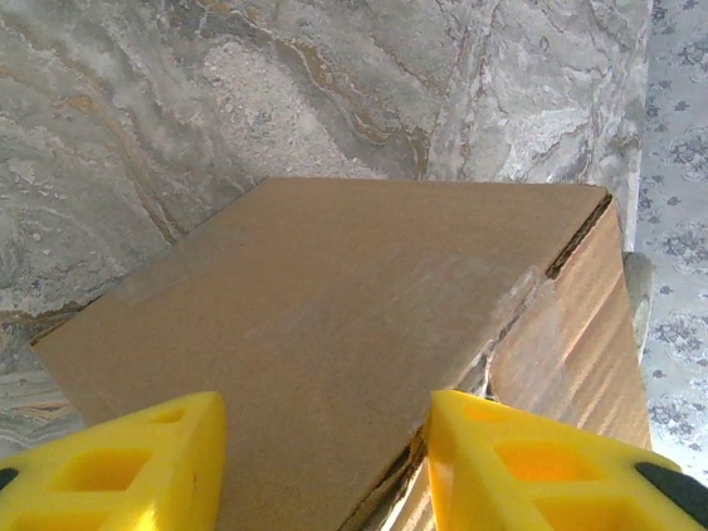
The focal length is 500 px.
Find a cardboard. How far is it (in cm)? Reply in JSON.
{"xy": [318, 305], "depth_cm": 13.6}
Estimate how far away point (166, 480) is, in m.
0.06
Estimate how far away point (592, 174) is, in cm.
48.9
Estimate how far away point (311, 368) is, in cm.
11.5
